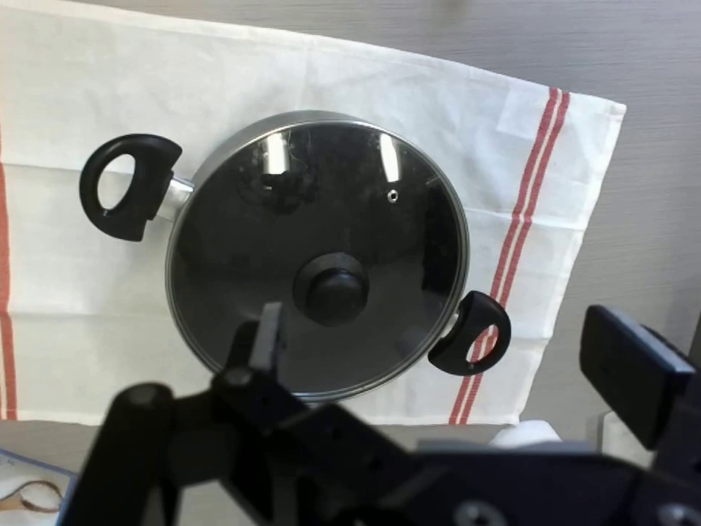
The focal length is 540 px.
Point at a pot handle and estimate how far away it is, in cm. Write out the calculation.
Pixel: (154, 152)
Edges: (100, 229), (147, 134)
Span in pixels = √((147 − 100)² + (229 − 134)²) = 106 px
Physical span ≈ 7.7 cm
Distance = focal length × physical span ÷ span in pixels = 540 × 7.7 ÷ 106 = 39.2 cm
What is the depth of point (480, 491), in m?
0.082
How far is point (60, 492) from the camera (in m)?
0.556
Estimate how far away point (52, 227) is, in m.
0.490
